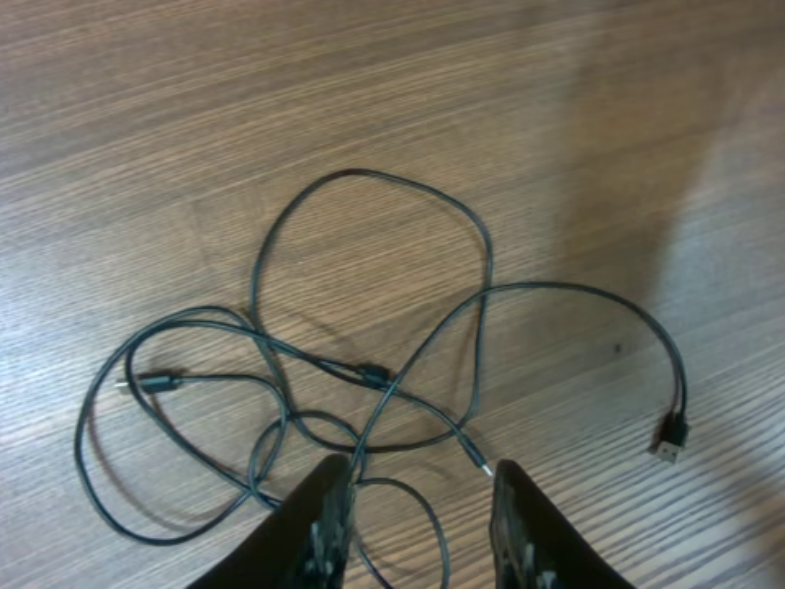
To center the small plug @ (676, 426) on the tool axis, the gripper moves 17.2 cm right and 17.0 cm down.
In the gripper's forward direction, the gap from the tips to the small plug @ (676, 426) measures 21.9 cm.
